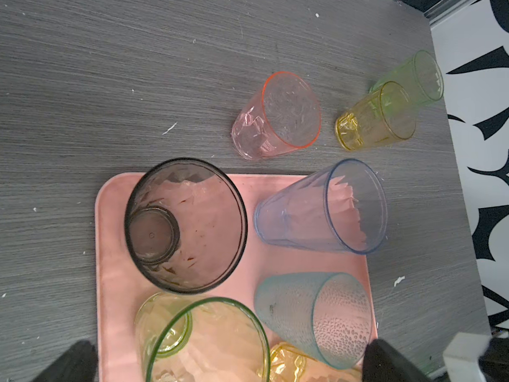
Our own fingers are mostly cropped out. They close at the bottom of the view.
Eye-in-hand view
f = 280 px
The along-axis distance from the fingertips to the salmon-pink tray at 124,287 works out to 15.5 cm.
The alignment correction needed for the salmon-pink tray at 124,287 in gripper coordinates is 10.3 cm left and 11.6 cm down.
